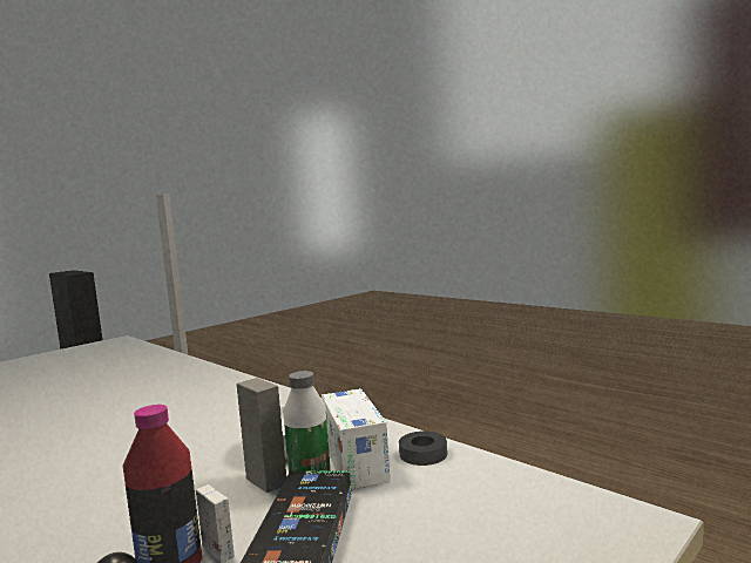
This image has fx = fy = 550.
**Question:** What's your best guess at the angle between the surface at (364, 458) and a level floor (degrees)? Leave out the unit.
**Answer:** 90

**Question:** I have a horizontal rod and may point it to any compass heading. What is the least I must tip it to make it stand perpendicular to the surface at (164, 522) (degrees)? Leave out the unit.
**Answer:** 0

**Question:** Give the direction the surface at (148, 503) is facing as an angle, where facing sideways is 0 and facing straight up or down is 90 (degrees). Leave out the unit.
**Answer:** 0

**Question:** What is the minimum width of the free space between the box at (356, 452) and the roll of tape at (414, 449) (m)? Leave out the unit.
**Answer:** 0.03

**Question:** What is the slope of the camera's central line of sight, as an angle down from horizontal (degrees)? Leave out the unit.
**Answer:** 8

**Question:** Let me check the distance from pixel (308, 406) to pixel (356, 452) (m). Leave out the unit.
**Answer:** 0.08

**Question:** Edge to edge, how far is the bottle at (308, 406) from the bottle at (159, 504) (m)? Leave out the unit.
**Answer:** 0.13

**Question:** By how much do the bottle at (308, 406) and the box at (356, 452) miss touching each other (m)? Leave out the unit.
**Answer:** 0.01

